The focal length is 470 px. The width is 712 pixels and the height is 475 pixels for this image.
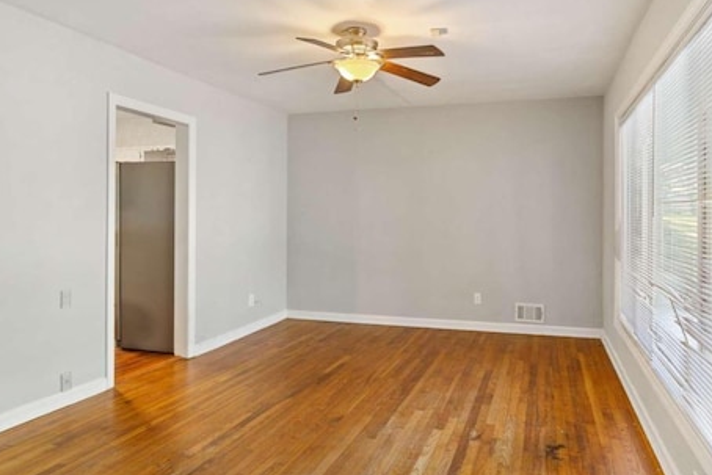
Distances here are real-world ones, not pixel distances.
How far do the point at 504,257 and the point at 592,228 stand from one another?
3.28ft

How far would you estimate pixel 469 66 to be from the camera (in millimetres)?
3924

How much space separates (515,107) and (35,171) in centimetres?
444

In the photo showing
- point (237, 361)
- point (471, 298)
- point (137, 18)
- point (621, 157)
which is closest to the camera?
point (137, 18)

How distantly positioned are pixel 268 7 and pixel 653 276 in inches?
113

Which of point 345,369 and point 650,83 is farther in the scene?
point 345,369

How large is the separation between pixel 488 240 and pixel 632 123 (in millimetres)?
2224

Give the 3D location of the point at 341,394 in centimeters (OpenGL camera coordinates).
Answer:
(-9, -117, -363)

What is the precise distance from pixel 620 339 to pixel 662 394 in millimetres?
1537

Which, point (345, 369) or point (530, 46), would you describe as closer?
point (530, 46)

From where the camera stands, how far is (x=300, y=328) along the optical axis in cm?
574

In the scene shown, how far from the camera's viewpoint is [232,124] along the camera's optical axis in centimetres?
516

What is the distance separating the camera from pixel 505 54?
358 cm

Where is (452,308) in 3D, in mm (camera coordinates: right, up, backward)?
(1154, -827, -5541)

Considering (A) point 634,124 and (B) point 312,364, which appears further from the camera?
(B) point 312,364

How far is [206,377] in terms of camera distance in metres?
4.13

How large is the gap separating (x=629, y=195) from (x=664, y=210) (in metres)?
1.13

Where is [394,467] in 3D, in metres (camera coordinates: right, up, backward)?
(0.21, -1.22, -2.55)

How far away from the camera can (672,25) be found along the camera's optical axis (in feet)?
7.07

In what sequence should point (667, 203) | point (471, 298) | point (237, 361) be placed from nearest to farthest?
point (667, 203)
point (237, 361)
point (471, 298)

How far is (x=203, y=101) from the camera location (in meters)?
4.72

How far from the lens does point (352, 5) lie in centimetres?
281

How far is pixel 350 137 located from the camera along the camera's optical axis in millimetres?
5883
